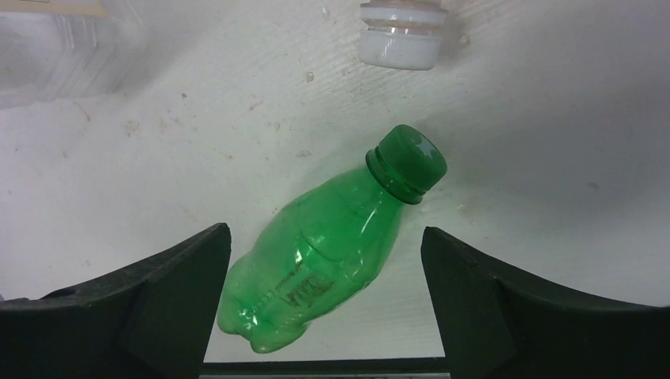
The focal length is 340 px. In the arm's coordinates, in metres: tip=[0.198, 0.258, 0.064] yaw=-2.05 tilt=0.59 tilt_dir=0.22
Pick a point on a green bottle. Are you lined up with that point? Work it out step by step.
Green bottle: pixel (314, 260)
Going straight down, the gripper lands at: (330, 225)
Offset right in the image ≈ -0.005 m
Offset up in the image ≈ -0.016 m
Image right, in the arm's axes = (cos(yaw), sin(yaw)) = (cos(-2.05), sin(-2.05)) = (-0.461, -0.887)
Image up, in the arm's axes = (-sin(yaw), cos(yaw)) = (0.887, -0.461)
Move = offset right * image right + offset up * image up = -0.005 * (-0.461, -0.887) + (-0.016) * (0.887, -0.461) = (-0.012, 0.012) m
Goal = tip + move = (0.198, 0.258) + (-0.012, 0.012) = (0.186, 0.270) m
Length of the move = sqrt((-0.012)^2 + 0.012^2) = 0.017 m
Lined up (within 0.02 m)? 0.017 < 0.02, so yes
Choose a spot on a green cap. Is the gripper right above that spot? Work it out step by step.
Green cap: pixel (405, 161)
Going straight down, the gripper lands at: (330, 225)
Offset right in the image ≈ 0.028 m
Offset up in the image ≈ 0.030 m
Image right, in the arm's axes = (cos(yaw), sin(yaw)) = (cos(-2.05), sin(-2.05)) = (-0.461, -0.887)
Image up, in the arm's axes = (-sin(yaw), cos(yaw)) = (0.887, -0.461)
Move = offset right * image right + offset up * image up = 0.028 * (-0.461, -0.887) + 0.030 * (0.887, -0.461) = (0.014, -0.039) m
Goal = tip + move = (0.198, 0.258) + (0.014, -0.039) = (0.212, 0.219) m
Length of the move = sqrt(0.014^2 + (-0.039)^2) = 0.041 m
Lined up (within 0.02 m)? 0.041 >= 0.02, so no
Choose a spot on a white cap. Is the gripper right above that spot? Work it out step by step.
White cap: pixel (405, 50)
Going straight down, the gripper lands at: (330, 225)
Offset right in the image ≈ 0.026 m
Offset up in the image ≈ 0.073 m
Image right, in the arm's axes = (cos(yaw), sin(yaw)) = (cos(-2.05), sin(-2.05)) = (-0.461, -0.887)
Image up, in the arm's axes = (-sin(yaw), cos(yaw)) = (0.887, -0.461)
Move = offset right * image right + offset up * image up = 0.026 * (-0.461, -0.887) + 0.073 * (0.887, -0.461) = (0.053, -0.057) m
Goal = tip + move = (0.198, 0.258) + (0.053, -0.057) = (0.251, 0.201) m
Length of the move = sqrt(0.053^2 + (-0.057)^2) = 0.078 m
Lined up (within 0.02 m)? 0.078 >= 0.02, so no
